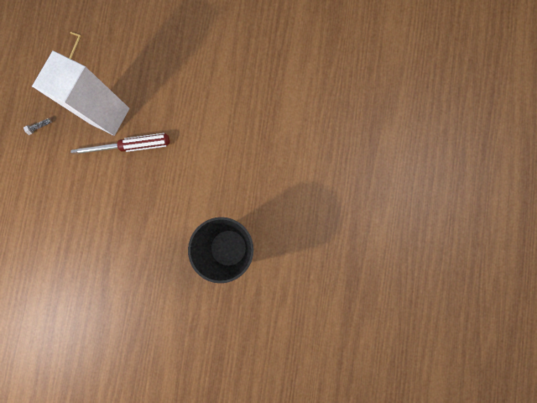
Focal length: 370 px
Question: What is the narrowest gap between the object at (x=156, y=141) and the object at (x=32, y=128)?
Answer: Around 5.4 cm.

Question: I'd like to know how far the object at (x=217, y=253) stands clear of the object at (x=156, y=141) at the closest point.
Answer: Around 14.3 cm.

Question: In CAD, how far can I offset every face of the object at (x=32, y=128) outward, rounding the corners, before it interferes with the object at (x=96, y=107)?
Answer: Around 5.4 cm.

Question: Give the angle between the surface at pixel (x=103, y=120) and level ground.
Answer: Around 90 deg.

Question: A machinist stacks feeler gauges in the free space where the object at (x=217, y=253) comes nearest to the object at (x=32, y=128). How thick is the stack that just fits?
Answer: Around 29.0 cm.

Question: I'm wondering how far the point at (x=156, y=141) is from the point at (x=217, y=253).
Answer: Around 18.4 cm.

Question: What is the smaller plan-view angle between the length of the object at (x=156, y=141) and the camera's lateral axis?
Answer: Around 8 deg.

